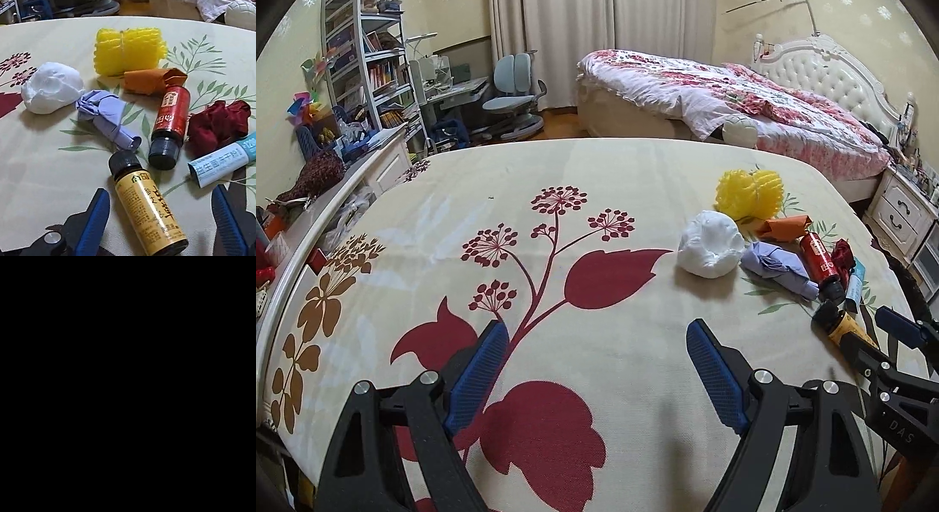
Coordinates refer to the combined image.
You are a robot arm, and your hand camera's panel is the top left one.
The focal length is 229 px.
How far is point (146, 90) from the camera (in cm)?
19.5
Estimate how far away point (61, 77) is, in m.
0.179
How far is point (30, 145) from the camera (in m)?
0.167
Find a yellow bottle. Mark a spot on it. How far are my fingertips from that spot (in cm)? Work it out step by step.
Where the fingertips would meet: pixel (161, 199), depth ≈ 12.9 cm
Yellow bottle: pixel (150, 214), depth ≈ 11.3 cm
Ahead = object depth − fingertip depth = 11.3 − 12.9 = -1.6 cm
Right of the fingertips ≈ -0.6 cm
Down from the fingertips ≈ 0.3 cm
Distance = √(ahead² + right² + down²) = √((-1.6)² + (-0.6)² + 0.3²) = 1.7 cm
